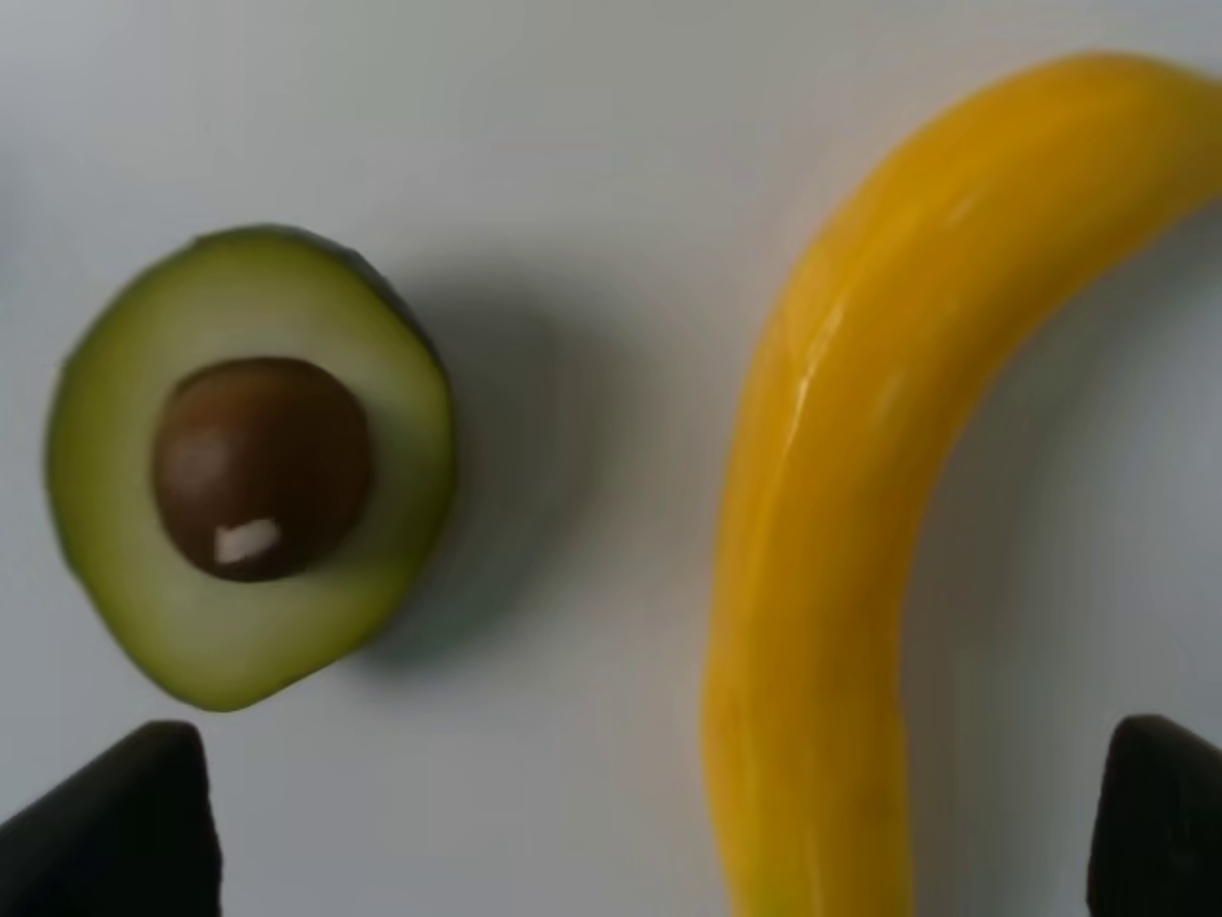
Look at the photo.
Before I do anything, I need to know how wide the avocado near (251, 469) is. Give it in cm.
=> 7.5 centimetres
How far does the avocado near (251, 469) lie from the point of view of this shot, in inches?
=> 7.3 inches
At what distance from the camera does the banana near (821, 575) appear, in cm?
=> 20.6 centimetres
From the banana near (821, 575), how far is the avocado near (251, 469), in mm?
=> 99 millimetres
